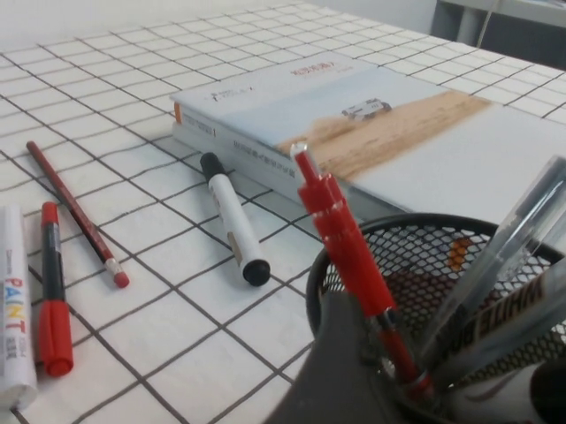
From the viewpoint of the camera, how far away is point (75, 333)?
0.264 metres

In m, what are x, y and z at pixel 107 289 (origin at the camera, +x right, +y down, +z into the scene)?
(-0.092, 0.038, 0.291)

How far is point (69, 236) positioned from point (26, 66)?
1.060 feet

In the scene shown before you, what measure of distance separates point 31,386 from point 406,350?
0.521 ft

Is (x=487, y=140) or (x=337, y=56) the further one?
(x=337, y=56)

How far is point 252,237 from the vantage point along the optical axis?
0.316 m

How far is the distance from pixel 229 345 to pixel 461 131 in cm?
25.7

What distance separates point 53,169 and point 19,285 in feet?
0.450

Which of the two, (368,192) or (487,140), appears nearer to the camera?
(368,192)

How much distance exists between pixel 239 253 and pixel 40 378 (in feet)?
0.384

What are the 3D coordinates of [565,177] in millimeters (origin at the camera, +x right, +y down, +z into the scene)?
(84, -12, 159)

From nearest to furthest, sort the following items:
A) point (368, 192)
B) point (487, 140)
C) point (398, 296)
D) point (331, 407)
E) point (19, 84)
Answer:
1. point (331, 407)
2. point (398, 296)
3. point (368, 192)
4. point (487, 140)
5. point (19, 84)

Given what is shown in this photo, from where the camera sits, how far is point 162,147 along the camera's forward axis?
43.4 centimetres

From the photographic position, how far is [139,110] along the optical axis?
490mm

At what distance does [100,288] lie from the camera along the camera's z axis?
29.1 cm

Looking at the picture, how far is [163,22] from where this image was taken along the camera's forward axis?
0.740 metres

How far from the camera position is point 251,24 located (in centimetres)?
76.9

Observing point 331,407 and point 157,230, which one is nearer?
point 331,407

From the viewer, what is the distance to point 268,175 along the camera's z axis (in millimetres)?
384

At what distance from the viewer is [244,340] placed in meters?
0.267

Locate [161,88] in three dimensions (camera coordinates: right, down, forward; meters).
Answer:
(-0.117, -0.132, 0.540)

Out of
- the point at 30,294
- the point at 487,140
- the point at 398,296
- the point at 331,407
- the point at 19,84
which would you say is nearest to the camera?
the point at 331,407

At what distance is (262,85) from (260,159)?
4.35 inches
